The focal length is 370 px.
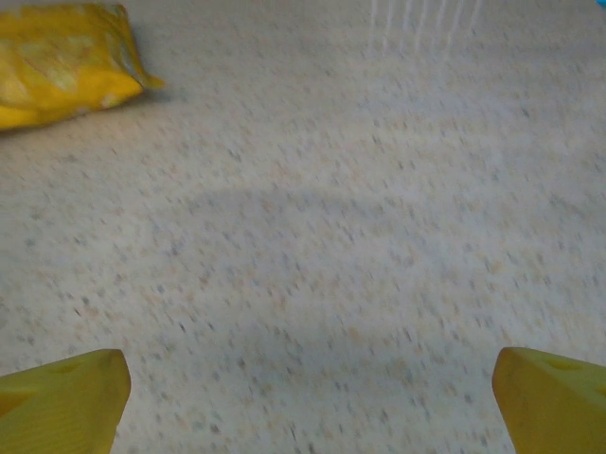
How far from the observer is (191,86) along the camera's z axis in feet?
0.861

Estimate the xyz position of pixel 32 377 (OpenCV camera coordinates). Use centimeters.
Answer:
(-5.6, 3.0, 7.6)

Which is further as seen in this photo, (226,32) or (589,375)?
(226,32)

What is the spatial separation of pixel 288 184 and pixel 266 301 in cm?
7.0

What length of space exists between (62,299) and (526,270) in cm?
21.1

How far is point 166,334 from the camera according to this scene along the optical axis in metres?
0.154

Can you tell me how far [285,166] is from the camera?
0.213 meters

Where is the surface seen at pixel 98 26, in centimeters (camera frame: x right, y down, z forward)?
(-13.7, -13.5, 24.3)

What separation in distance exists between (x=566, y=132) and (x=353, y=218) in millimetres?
152

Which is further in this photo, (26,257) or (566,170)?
(566,170)

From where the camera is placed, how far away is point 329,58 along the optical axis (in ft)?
0.931

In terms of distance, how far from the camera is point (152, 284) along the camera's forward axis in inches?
6.62

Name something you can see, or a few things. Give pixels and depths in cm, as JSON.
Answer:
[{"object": "snack packet", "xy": [62, 61], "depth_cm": 21.6}]

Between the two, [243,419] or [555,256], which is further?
[555,256]

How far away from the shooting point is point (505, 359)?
8.9cm

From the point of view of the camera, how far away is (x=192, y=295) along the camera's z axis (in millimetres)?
164

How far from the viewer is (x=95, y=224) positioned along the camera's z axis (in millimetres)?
189

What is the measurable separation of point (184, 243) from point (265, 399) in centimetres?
8.4
